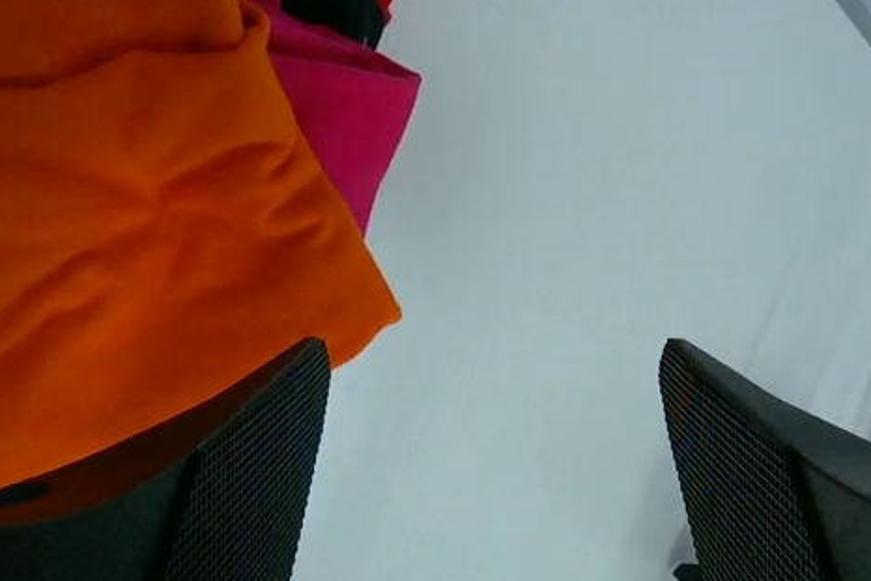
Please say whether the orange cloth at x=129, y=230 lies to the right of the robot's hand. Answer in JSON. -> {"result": false}
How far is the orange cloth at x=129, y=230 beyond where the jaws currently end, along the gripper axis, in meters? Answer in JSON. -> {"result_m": 0.051}
